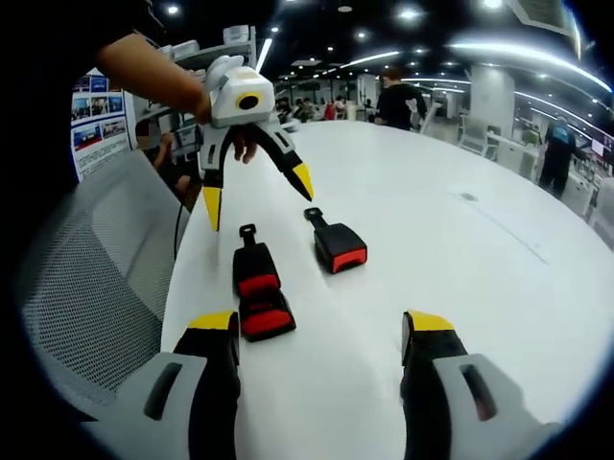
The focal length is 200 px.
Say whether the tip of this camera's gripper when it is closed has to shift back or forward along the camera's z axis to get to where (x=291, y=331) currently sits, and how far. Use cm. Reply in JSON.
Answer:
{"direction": "forward", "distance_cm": 5.9}

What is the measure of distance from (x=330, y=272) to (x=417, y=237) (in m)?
0.160

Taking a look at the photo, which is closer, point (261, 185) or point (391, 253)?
point (391, 253)

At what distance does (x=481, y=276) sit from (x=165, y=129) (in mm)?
3059

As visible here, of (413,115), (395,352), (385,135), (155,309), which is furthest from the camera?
(413,115)

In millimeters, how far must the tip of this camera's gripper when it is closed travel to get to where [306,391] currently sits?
80

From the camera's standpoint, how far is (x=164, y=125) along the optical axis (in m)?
1.867

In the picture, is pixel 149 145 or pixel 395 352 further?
pixel 149 145

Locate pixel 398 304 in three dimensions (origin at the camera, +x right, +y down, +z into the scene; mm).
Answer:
(96, 85, 202)

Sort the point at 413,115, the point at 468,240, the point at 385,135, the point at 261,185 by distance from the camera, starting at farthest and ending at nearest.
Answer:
1. the point at 413,115
2. the point at 385,135
3. the point at 261,185
4. the point at 468,240

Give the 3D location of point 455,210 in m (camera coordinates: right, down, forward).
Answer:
(0.299, -0.037, 0.350)

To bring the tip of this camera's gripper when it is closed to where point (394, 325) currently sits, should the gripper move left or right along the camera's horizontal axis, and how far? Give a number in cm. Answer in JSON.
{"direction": "right", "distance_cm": 8.1}

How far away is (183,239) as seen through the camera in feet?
1.053

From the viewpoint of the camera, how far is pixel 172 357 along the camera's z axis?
0.075 metres

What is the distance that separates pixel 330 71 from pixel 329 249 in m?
6.545

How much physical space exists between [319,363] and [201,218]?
1.165ft

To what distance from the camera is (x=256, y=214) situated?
14.83 inches

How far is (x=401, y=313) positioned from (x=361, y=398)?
101 mm

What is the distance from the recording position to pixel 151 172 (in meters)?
0.302

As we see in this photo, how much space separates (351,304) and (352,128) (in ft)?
3.926

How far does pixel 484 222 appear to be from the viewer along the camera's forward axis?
1.026 ft

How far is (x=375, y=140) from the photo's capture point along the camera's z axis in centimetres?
84.7

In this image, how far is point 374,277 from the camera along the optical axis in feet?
0.782

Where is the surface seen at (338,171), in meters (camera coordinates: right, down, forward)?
(0.068, -0.151, 0.522)

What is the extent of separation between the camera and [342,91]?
16.415 feet

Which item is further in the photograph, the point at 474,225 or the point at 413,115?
the point at 413,115

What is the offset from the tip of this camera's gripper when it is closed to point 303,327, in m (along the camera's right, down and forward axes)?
(-0.013, 0.039, 0.064)
